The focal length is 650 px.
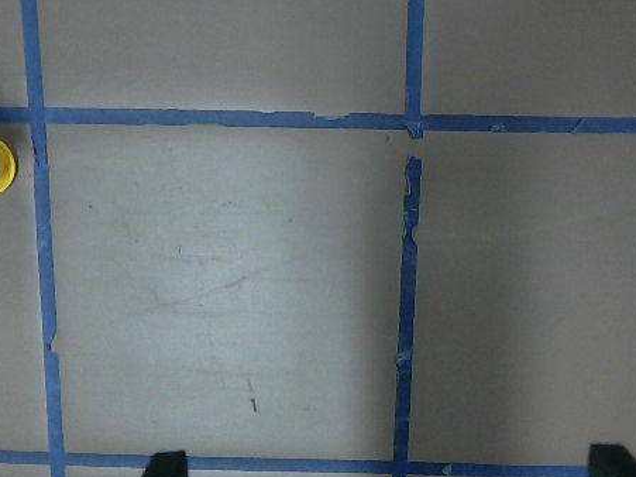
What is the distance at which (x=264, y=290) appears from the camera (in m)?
0.44

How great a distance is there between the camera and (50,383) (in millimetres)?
457

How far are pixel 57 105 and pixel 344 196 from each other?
0.630ft

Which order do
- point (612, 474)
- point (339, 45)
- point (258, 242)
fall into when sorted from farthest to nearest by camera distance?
point (258, 242) → point (339, 45) → point (612, 474)

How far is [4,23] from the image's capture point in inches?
16.07

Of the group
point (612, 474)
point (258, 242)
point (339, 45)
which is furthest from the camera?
point (258, 242)

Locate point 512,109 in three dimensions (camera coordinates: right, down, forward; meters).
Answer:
(0.122, -0.081, 0.407)

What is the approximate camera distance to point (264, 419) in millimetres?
457

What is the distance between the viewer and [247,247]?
17.00 inches

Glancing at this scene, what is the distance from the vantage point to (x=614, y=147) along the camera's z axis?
0.41 meters

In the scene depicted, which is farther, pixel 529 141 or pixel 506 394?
pixel 506 394

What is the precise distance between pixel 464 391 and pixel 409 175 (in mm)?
154

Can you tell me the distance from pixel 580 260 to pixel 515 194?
63 mm

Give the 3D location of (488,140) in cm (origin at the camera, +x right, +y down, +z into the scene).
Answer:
(10.8, -6.2, 41.2)

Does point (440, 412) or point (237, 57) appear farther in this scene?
point (440, 412)

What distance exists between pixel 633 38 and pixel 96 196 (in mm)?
353

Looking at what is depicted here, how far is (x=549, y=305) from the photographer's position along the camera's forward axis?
433 mm

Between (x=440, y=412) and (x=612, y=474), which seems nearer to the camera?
(x=612, y=474)

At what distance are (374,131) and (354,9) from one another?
0.08 meters

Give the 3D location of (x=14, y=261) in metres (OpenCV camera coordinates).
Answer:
(-0.202, 0.015, 0.440)

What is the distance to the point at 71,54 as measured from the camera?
1.347 ft

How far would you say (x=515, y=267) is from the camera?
0.43 meters

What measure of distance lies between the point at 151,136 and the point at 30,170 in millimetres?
83
